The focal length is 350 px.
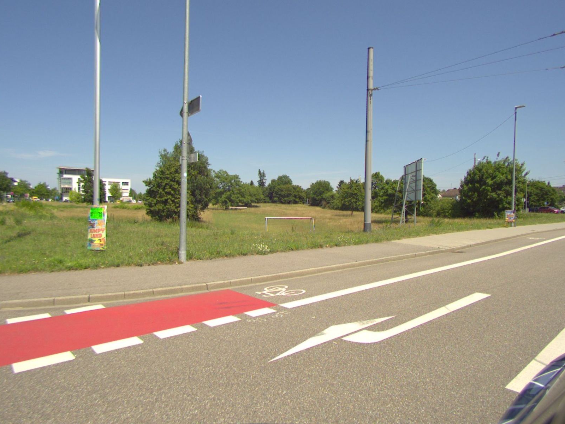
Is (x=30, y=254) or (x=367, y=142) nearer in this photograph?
(x=30, y=254)

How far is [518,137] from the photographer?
1078 inches

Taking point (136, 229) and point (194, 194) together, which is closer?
point (136, 229)

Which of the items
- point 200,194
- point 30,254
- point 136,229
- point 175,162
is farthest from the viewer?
point 200,194

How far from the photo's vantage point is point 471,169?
68.1 m

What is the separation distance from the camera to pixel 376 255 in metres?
11.0

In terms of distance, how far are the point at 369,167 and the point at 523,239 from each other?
8132 mm

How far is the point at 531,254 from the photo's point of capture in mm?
12466

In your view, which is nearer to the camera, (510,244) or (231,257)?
(231,257)

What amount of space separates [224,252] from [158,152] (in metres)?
50.1

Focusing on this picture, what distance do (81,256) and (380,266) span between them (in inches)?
304

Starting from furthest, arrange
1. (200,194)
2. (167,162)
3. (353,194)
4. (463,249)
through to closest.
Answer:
(353,194) → (200,194) → (167,162) → (463,249)

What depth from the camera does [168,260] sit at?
8.42 meters

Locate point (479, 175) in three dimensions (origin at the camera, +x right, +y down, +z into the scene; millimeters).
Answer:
(34464, -6200, 63875)

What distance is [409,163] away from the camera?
41.4m

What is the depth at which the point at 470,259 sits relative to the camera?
11006 millimetres

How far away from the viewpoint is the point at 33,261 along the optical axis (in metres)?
7.93

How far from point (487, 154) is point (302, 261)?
68.6 m

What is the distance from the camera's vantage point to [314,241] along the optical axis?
509 inches

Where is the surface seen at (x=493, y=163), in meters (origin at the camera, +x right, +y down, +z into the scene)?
(37.34, -8.35, 64.78)

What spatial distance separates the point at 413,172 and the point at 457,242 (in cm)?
2635

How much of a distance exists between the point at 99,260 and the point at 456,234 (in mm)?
16839

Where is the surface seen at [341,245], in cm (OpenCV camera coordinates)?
(213, 119, 1300)
